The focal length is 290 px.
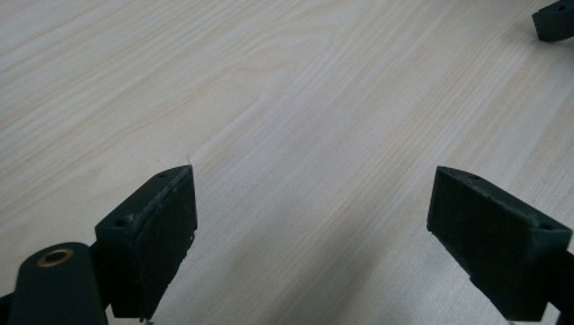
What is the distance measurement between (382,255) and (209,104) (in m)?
0.116

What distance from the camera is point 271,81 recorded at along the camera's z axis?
0.168 meters

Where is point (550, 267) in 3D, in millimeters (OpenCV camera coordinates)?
(57, 23, 63)

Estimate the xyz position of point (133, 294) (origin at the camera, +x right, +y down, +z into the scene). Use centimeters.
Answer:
(-3.5, 3.0, 6.6)

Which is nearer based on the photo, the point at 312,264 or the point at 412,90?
the point at 312,264

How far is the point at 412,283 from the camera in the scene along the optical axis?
12.2cm

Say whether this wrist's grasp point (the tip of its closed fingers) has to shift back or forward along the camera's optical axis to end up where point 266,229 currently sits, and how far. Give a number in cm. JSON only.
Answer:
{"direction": "forward", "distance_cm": 2.0}

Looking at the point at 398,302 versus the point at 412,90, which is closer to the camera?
the point at 398,302

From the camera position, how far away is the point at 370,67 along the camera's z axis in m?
0.170

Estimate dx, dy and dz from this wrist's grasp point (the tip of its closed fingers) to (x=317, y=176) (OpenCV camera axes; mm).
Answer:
(5, -1, 29)

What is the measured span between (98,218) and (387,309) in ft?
0.443

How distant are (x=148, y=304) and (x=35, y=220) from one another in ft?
0.362

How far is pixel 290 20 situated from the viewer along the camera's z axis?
18.8cm

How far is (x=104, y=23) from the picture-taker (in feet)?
0.629

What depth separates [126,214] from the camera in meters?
0.067

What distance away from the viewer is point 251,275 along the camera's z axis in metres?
0.125

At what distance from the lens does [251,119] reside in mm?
157

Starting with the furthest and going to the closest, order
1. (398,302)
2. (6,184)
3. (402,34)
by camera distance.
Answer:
1. (402,34)
2. (6,184)
3. (398,302)

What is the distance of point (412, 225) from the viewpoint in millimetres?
132

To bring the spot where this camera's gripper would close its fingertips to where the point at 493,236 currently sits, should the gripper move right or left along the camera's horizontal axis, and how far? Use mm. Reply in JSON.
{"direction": "right", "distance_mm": 41}

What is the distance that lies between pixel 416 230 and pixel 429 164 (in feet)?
0.113

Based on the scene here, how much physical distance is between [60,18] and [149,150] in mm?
129

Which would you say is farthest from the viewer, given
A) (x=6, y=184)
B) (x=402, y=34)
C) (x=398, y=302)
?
(x=402, y=34)

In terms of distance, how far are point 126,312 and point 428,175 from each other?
13.2 centimetres

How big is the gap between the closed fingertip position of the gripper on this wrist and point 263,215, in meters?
0.035

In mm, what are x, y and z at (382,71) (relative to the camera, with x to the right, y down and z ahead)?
(55, -53, 169)

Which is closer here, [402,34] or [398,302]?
[398,302]
